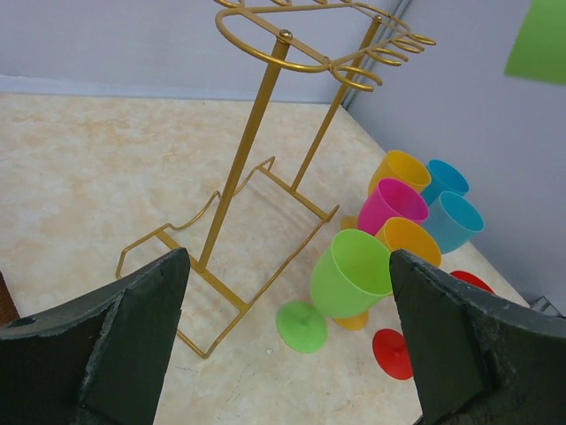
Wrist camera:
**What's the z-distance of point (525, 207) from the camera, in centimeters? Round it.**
75cm

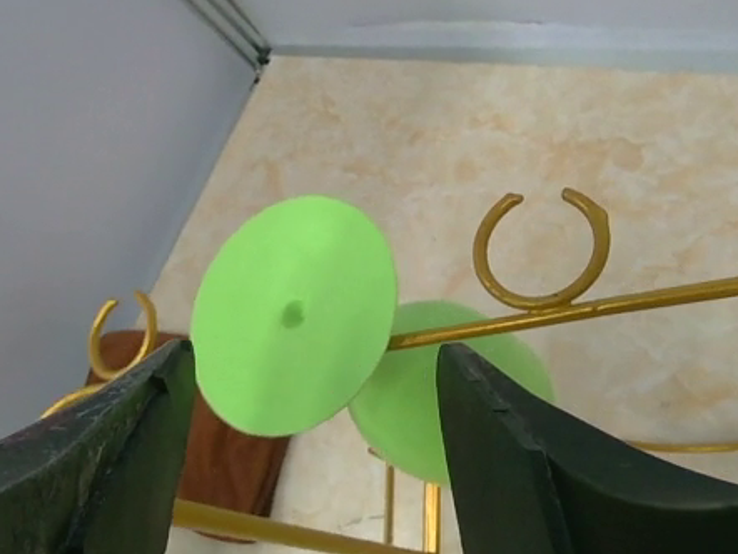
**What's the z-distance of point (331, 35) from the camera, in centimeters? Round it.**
77cm

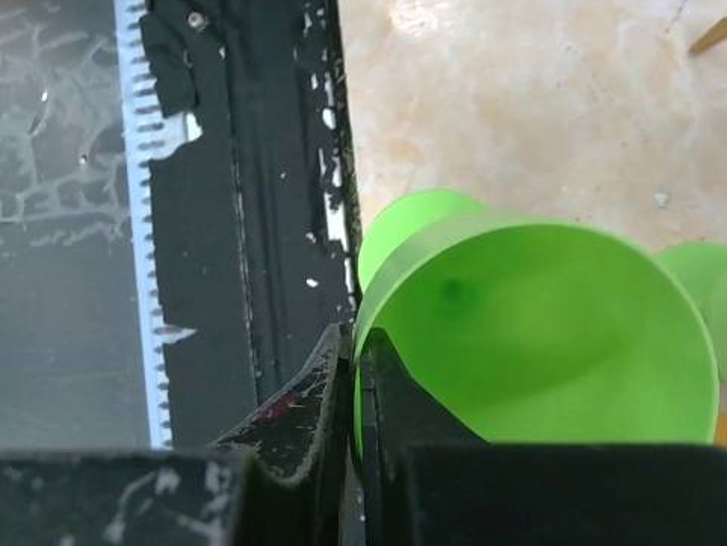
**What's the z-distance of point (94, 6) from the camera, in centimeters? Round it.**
36cm

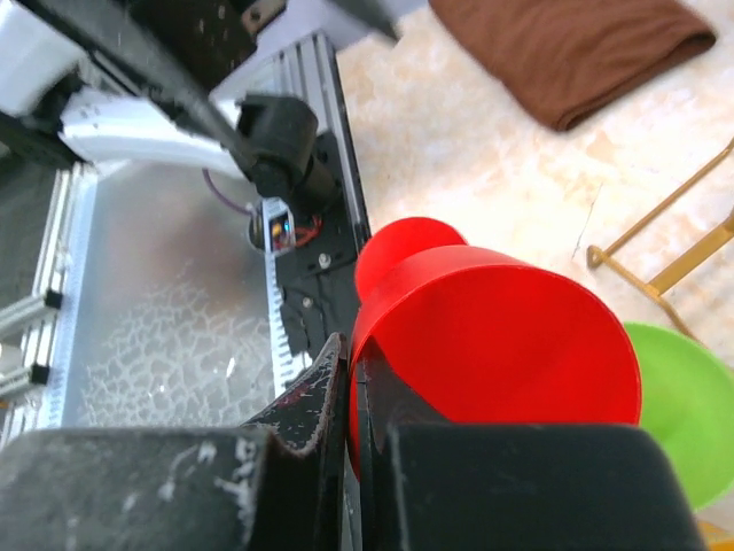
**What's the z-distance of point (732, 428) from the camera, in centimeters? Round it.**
20cm

